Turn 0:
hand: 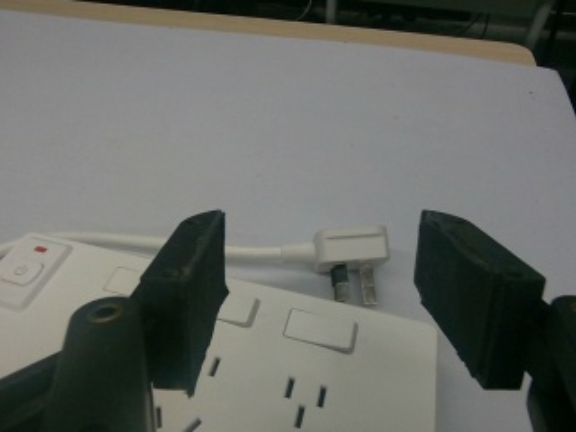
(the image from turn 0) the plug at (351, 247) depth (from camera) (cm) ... 19
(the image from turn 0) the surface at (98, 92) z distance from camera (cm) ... 36
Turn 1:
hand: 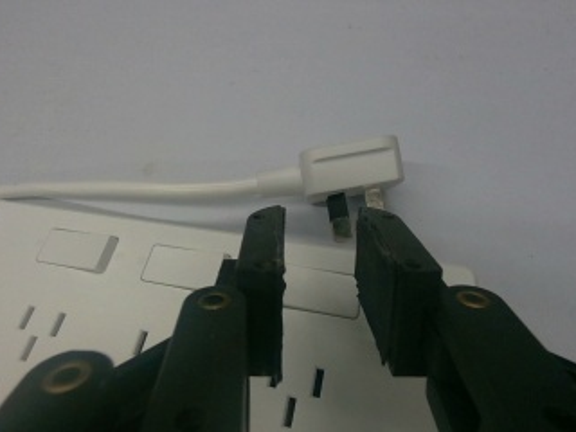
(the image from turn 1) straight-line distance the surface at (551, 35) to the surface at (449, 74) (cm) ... 6
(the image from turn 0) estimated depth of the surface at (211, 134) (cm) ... 31
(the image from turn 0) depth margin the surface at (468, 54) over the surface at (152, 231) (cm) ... 19
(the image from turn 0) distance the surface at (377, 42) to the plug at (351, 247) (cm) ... 33
